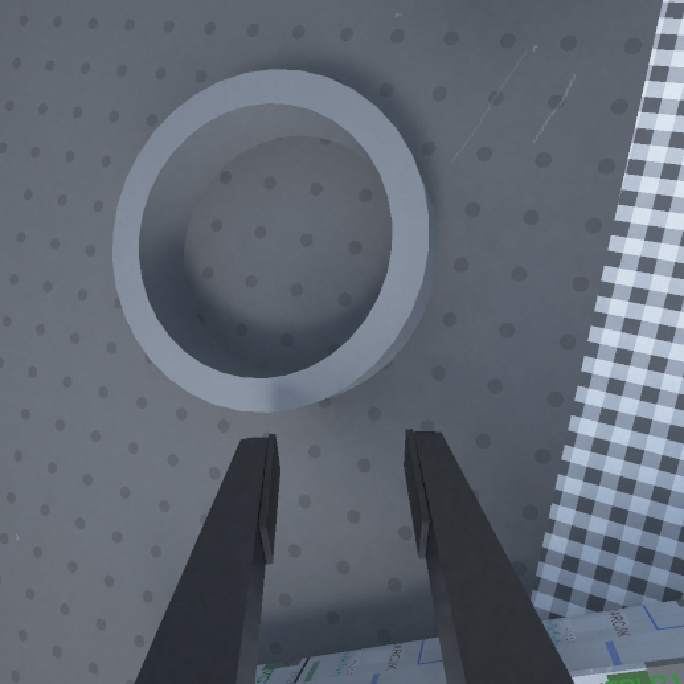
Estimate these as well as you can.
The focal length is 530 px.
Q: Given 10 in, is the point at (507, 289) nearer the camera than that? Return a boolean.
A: True
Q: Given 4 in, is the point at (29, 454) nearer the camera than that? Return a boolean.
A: False
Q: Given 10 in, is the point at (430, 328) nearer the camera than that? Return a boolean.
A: True
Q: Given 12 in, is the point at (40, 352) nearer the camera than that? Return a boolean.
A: True
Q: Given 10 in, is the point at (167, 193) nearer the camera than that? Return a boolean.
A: True
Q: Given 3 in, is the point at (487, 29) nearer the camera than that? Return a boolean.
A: False
